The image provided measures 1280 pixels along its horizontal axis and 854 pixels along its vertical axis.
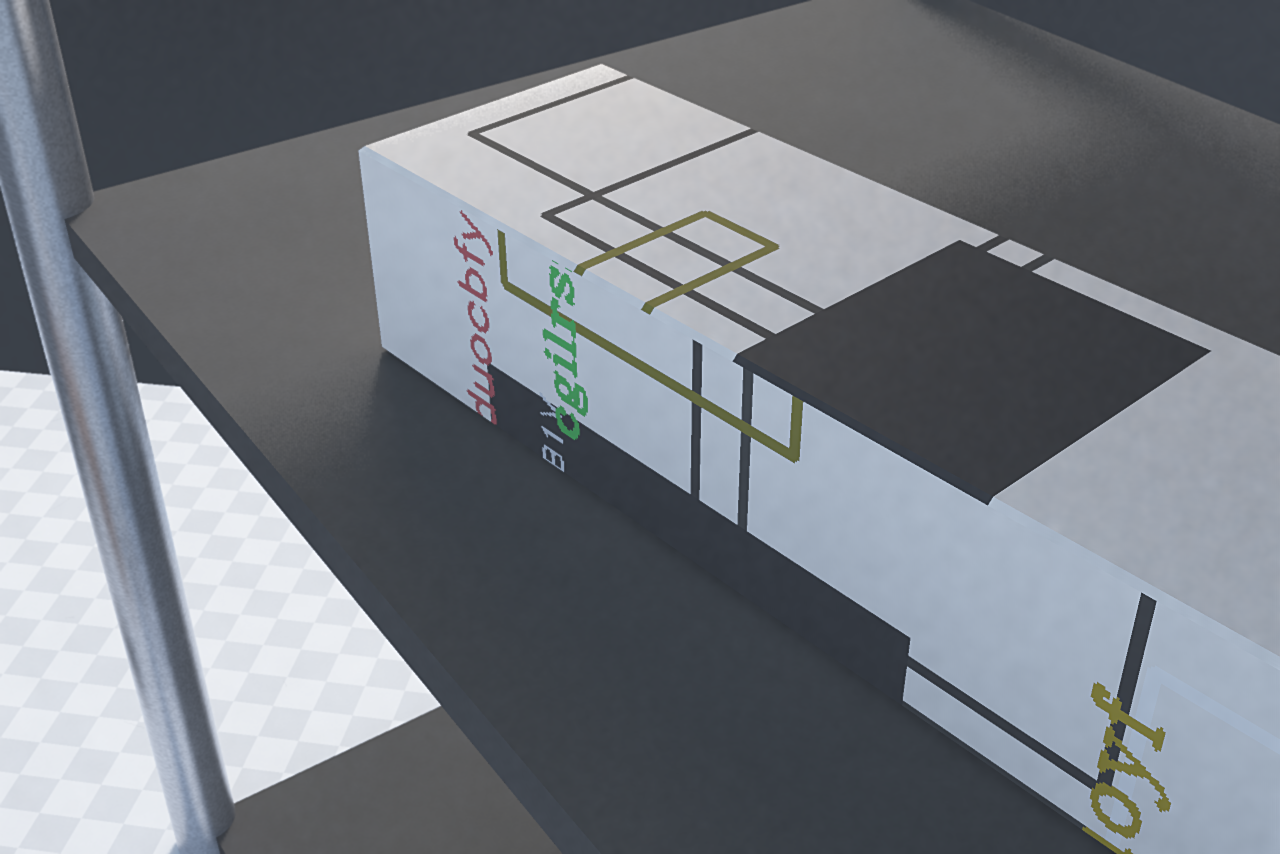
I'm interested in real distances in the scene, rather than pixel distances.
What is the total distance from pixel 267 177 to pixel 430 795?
18.1 cm

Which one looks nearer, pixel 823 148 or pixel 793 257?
pixel 793 257

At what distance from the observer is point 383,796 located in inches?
16.44

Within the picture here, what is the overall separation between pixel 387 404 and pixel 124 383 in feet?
0.344

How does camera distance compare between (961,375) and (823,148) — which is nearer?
(961,375)

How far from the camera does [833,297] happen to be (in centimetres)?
20.2

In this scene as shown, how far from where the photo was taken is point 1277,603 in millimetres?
153

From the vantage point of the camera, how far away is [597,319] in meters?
0.210

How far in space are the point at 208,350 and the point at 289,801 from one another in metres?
0.192

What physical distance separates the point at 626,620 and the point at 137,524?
0.177 meters

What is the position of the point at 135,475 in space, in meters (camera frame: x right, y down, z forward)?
(-0.110, 0.011, 0.340)

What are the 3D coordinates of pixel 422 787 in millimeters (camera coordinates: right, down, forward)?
(-59, 97, 420)

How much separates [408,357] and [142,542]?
12.4 cm

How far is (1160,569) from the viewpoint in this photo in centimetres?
15.8

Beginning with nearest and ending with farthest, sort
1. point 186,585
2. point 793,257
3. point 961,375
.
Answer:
point 961,375 → point 793,257 → point 186,585

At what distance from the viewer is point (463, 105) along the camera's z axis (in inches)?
13.62

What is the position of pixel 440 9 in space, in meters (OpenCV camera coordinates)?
(-0.088, -0.184, 0.686)

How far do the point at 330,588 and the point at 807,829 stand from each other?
343 millimetres

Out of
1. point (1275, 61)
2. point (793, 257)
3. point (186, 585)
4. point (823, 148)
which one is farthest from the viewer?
point (1275, 61)

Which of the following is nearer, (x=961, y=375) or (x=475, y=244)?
(x=961, y=375)

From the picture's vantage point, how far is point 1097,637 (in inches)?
6.42

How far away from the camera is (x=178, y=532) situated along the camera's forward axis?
52.4cm

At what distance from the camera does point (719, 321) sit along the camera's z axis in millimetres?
198
